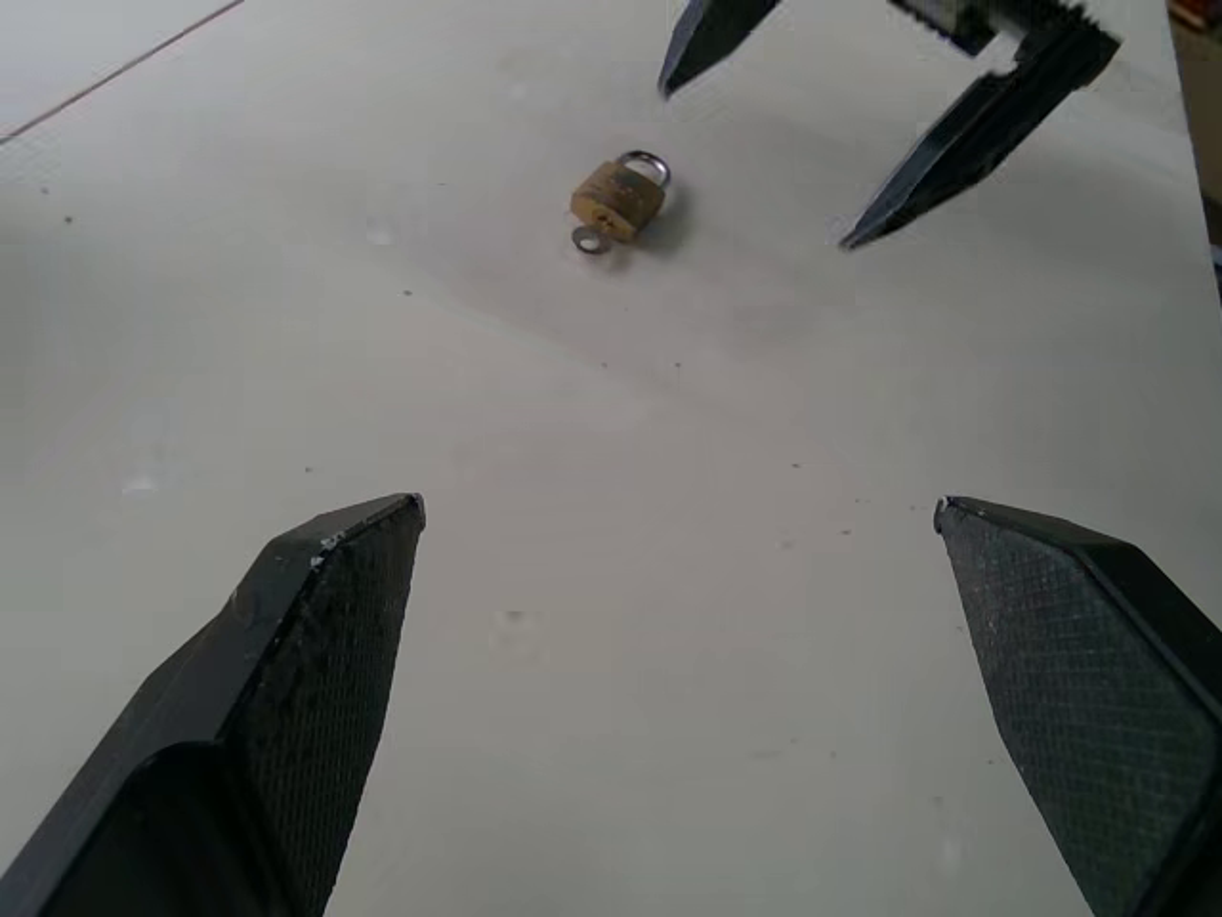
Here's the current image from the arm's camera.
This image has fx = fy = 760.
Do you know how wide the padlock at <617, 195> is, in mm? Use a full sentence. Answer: Width-wise, the padlock at <617, 195> comes in at 23 mm.
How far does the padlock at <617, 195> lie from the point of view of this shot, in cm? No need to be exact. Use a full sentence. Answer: The padlock at <617, 195> appears at a camera distance of 23 cm.
